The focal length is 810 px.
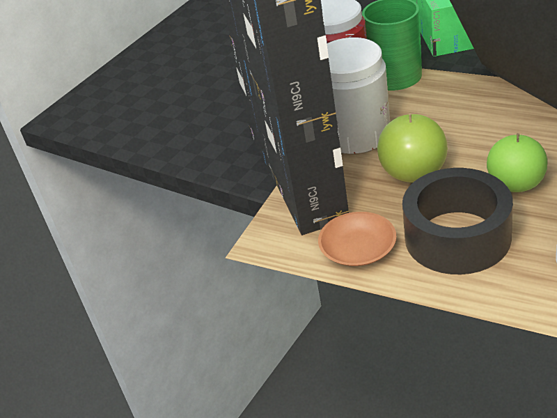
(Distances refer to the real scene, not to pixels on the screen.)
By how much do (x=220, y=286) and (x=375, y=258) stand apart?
0.87 metres

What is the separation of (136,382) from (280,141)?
822 mm

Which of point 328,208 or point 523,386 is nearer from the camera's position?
point 328,208

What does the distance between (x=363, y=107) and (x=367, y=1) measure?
1.292 ft

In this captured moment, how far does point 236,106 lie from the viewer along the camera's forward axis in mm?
1070

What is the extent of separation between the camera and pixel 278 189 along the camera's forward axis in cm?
91.9

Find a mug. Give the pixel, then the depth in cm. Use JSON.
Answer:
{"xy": [396, 40], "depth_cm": 99.3}

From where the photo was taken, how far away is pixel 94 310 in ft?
4.38

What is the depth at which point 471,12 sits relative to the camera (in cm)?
93.2

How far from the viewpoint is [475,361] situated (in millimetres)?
1857

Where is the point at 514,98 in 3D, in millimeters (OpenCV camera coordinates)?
(286, -133, 985)

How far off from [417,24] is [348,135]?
18.4cm

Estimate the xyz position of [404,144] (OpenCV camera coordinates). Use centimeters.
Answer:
(13.1, -6.7, 85.1)

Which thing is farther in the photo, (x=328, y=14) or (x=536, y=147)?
(x=328, y=14)

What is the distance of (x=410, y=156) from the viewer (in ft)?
2.79

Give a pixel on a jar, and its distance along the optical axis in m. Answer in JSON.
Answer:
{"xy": [358, 93], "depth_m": 0.890}

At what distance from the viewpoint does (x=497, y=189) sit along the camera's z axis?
79.2 cm

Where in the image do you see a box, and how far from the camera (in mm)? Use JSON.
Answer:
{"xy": [441, 28], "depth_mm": 1060}

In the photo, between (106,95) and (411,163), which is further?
(106,95)

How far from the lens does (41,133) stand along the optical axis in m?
1.09
